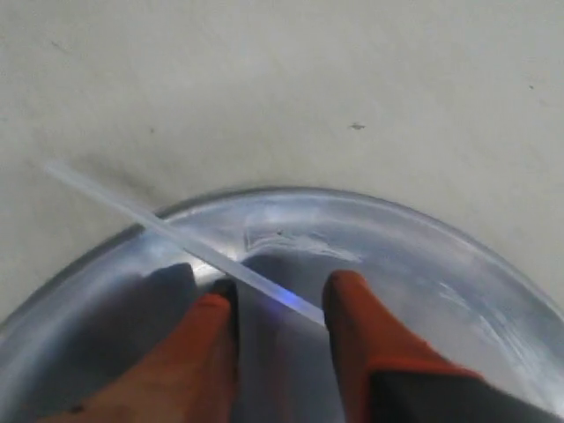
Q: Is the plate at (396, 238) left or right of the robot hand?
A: right
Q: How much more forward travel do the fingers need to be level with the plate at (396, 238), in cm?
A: approx. 5.9 centimeters
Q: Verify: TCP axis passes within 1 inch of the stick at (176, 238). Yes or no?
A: no
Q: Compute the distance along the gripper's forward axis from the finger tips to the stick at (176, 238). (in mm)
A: approx. 42 millimeters
